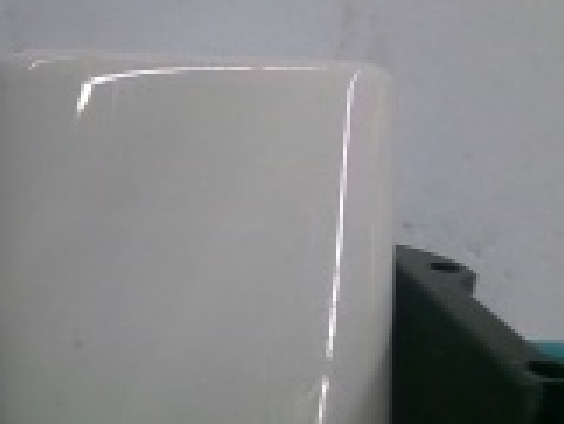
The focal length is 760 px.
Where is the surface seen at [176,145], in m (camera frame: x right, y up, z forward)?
(-0.010, 0.006, 0.073)

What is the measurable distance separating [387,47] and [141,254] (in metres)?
0.063

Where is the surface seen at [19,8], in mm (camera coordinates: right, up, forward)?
(-38, 30, 108)

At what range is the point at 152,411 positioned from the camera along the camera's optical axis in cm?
6.9

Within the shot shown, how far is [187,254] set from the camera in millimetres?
71

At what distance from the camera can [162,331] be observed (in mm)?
70

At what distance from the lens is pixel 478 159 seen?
0.393 ft

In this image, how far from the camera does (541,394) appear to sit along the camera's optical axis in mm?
69

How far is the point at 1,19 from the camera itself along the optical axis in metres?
0.108

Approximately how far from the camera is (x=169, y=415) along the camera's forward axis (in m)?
0.069

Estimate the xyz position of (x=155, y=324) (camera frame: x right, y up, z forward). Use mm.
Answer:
(-12, -10, 70)

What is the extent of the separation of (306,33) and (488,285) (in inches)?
1.76

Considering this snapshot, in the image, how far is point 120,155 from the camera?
7.2cm

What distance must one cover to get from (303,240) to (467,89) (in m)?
0.056

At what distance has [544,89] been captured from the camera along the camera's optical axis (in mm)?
124
